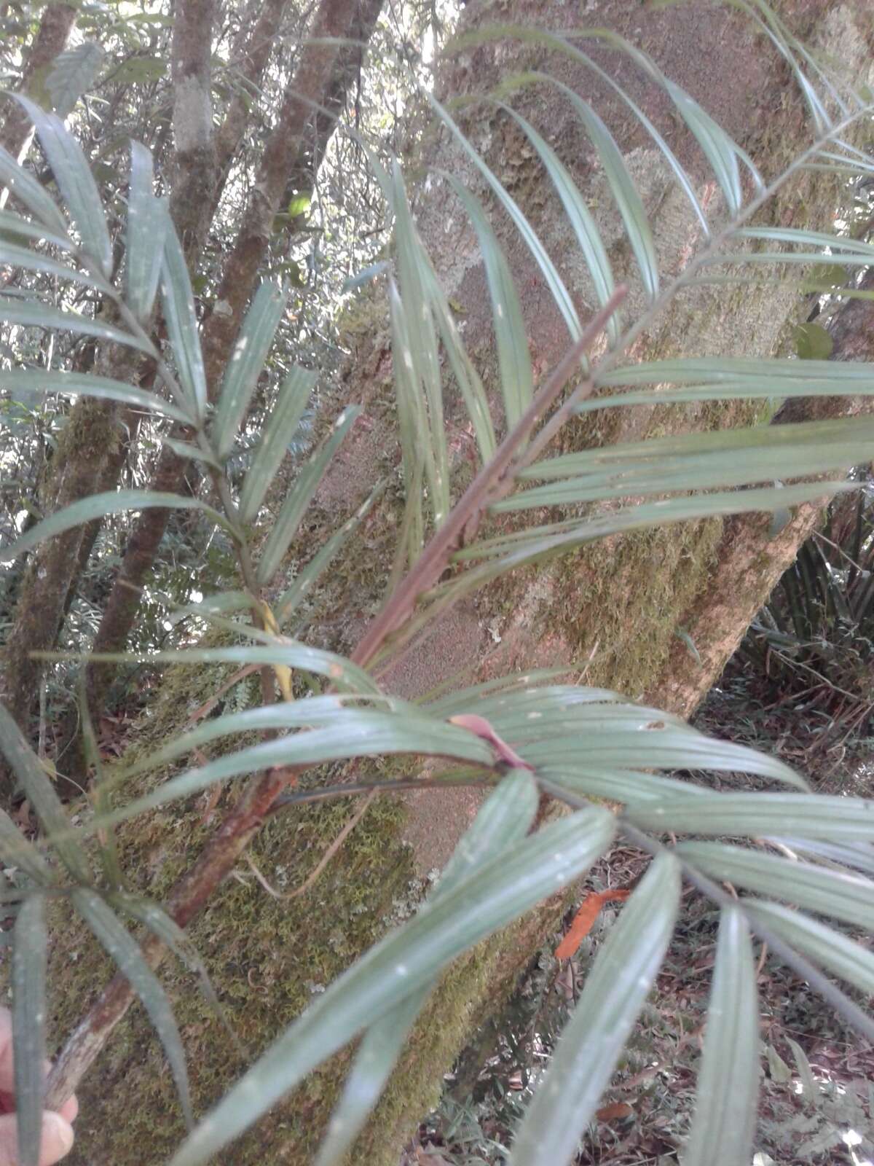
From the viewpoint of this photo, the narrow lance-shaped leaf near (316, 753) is 374 millimeters away.
